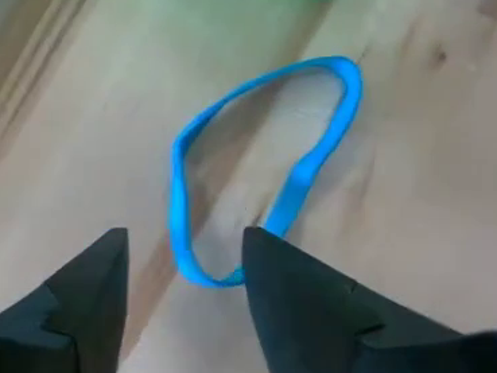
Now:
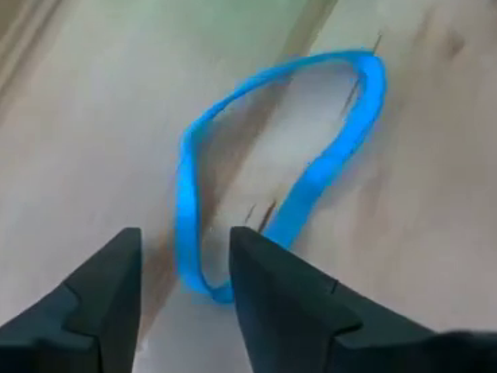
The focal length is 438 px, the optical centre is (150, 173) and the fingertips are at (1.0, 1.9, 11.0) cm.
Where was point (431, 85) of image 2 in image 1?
[416, 92]
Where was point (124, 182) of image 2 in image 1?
[126, 183]
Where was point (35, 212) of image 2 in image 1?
[48, 212]
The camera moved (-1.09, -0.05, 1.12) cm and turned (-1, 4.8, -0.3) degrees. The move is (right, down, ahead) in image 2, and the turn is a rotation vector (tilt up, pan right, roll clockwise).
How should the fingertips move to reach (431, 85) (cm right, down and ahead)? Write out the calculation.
In image 1: (416, 92)
Lens distortion: small
Corrected for the turn = (416, 92) rotated by (1, -4.8, 0.3) degrees = (369, 89)
Disparity in x = 369 - 431 = -62 px
Pixels from centre = 369 - 150 = 219 px
Depth = (focal length · move right - pixels from centre · move ahead) / disparity = (438 · (-1.09) - 219 · 1.12) / (-62) = (-477.42 - 245.28) / (-62) = -722.7 / (-62) = 11.7 cm
Right of the camera = (x - centre x) · depth / focal length = (431 - 150) · 11.7 / 438 = 7.5 cm
Down from the camera = (y - centre y) · depth / focal length = (85 - 173) · 11.7 / 438 = -2.4 cm
From the fingertips = (right, down, depth) - fingertips = (7.5, -2.4, 11.7) - (1.0, 1.9, 11.0) = (6.5, -4.3, 0.7) cm
If I closed now, would that point be between the fingertips? no
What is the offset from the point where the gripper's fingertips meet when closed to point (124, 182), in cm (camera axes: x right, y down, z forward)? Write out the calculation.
In image 1: (126, 183)
Lens distortion: small
Corrected for the turn = (126, 183) rotated by (1, -4.8, 0.3) degrees = (89, 175)
Disparity in x = 89 - 124 = -35 px
Pixels from centre = 89 - 150 = -61 px
Depth = (focal length · move right - pixels from centre · move ahead) / disparity = (438 · (-1.09) - (-61) · 1.12) / (-35) = (-477.42 - (-68.32)) / (-35) = -409.1 / (-35) = 11.7 cm
Right of the camera = (x - centre x) · depth / focal length = (124 - 150) · 11.7 / 438 = -0.7 cm
Down from the camera = (y - centre y) · depth / focal length = (182 - 173) · 11.7 / 438 = 0.2 cm
From the fingertips = (right, down, depth) - fingertips = (-0.7, 0.2, 11.7) - (1.0, 1.9, 11.0) = (-1.7, -1.7, 0.7) cm
If I closed now, would that point be between the fingertips? maybe
